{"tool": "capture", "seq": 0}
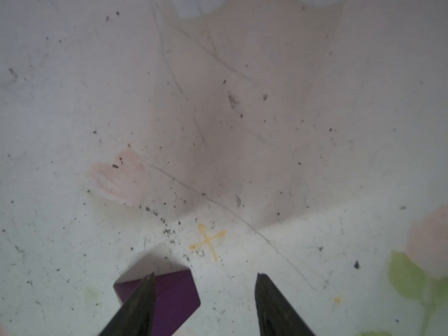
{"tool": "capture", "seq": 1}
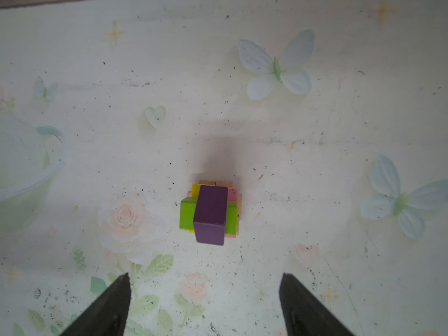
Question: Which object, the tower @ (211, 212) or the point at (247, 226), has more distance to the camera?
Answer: point at (247, 226)

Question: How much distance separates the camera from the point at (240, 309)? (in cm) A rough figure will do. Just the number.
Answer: 28

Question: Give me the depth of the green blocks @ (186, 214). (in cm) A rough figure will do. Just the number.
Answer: 20

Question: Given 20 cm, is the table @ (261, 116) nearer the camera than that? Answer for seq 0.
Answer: Yes.

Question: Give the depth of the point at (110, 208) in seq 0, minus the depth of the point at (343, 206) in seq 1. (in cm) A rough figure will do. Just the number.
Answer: -17

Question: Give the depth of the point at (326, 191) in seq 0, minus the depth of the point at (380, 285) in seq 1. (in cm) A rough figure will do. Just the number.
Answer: -16

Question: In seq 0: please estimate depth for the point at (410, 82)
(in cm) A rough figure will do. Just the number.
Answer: 11

